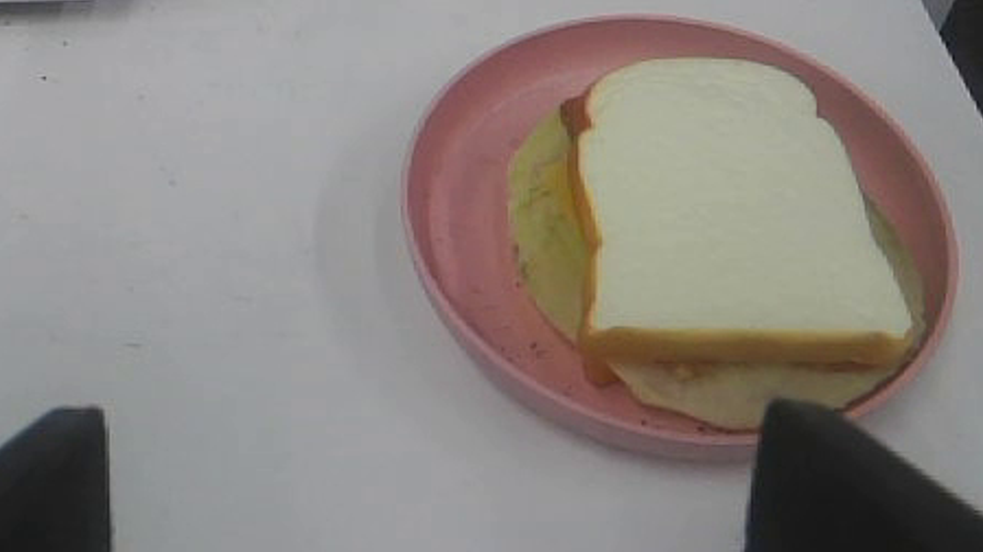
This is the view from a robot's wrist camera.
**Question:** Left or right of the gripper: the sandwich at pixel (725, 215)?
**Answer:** right

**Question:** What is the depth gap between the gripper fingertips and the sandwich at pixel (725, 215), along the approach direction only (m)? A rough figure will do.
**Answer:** 0.25

